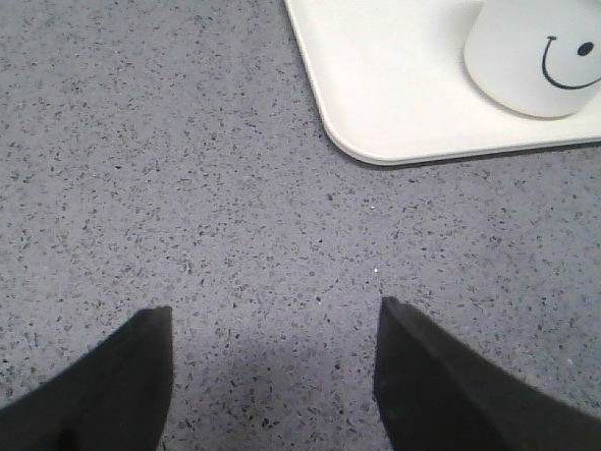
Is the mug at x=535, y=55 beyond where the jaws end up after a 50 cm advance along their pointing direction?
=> no
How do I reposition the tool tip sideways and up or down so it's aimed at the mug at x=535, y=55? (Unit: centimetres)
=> right by 14.9 cm, up by 6.1 cm
